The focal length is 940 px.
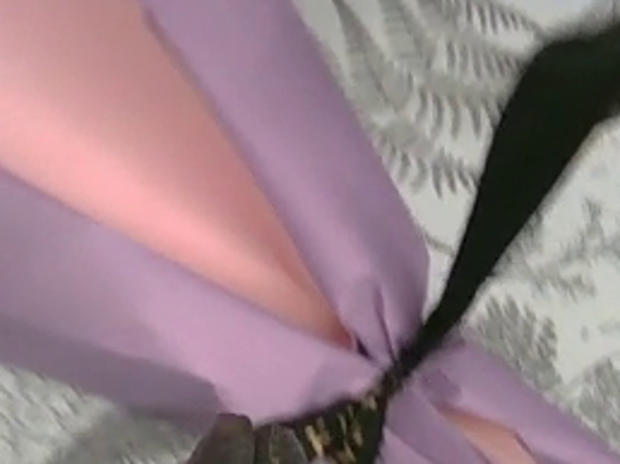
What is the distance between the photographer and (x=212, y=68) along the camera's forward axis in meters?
0.283

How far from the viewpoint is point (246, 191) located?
0.919ft

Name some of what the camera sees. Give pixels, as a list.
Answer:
- black ribbon (496, 200)

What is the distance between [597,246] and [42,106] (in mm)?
220

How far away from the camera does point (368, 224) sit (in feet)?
0.948

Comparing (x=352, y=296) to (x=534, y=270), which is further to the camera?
(x=534, y=270)

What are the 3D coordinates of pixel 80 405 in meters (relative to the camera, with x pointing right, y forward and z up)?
(-0.075, 0.301, -0.057)

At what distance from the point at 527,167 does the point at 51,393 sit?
0.168m

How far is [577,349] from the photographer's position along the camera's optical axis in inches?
14.02

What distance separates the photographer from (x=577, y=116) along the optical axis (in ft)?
0.728

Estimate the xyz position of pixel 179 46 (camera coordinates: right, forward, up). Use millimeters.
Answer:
(-39, 281, 54)

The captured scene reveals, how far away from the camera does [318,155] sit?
0.290 meters

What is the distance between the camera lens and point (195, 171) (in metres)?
0.273

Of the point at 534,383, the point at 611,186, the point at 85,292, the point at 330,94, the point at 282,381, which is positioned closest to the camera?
the point at 85,292

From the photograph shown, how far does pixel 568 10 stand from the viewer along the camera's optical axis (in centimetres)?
40.1

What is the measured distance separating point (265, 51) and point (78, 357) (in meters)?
0.108

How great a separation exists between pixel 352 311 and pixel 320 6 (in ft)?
0.455

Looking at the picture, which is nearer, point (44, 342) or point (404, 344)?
point (44, 342)
